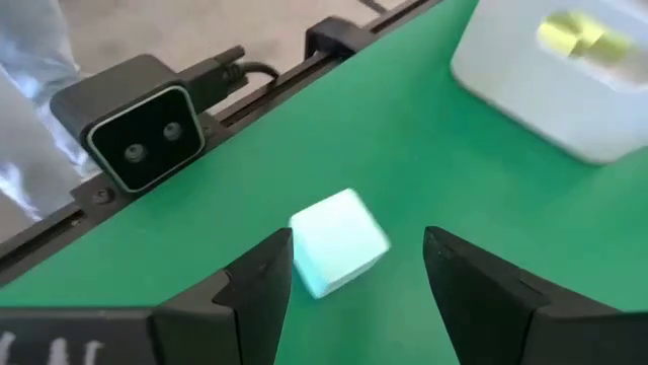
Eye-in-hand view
What's the left/right, up/down, in/out move that gets the jaws onto the block near <339, 241>? No need to be exact.
5 millimetres to the left; 10 millimetres down; 16 millimetres forward

